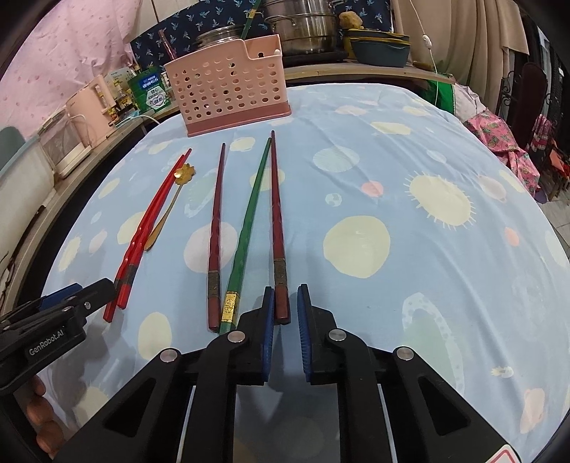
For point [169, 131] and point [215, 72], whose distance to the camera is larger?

That's point [169, 131].

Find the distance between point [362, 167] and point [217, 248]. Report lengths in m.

Around 0.145 metres.

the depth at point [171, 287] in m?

Somewhere near 0.142 metres.

